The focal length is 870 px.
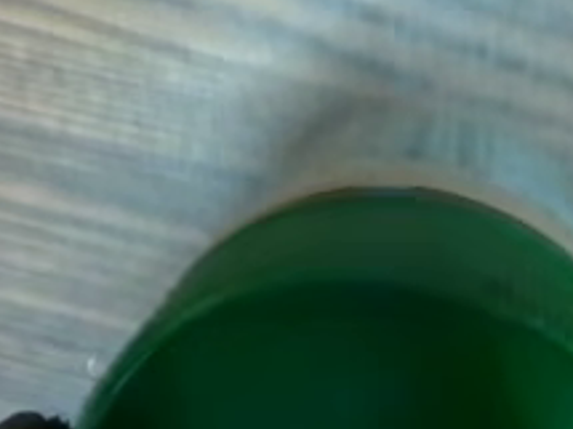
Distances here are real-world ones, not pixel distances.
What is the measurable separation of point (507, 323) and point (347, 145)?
10.8 centimetres

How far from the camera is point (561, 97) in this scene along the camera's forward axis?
17.0 centimetres

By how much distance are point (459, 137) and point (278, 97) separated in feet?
0.123

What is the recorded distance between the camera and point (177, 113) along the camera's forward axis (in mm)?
176

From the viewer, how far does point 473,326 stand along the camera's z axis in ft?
0.228

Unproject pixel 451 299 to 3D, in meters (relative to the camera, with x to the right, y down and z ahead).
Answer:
(0.014, 0.007, 0.070)

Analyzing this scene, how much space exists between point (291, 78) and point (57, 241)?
5.7 cm

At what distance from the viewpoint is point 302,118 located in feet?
0.572

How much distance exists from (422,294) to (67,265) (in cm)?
12.3

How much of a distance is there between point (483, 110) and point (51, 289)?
0.309ft

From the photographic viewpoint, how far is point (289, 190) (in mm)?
176

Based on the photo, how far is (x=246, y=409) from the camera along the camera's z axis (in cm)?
7.6

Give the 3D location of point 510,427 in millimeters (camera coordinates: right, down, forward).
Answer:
(18, 17, 70)

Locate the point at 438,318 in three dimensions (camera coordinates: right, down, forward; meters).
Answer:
(0.013, 0.008, 0.070)

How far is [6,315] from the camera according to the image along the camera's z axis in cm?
18.3

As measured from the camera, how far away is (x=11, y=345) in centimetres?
18.4

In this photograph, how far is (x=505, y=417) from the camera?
0.070 m

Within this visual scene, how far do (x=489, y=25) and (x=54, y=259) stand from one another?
9.9cm
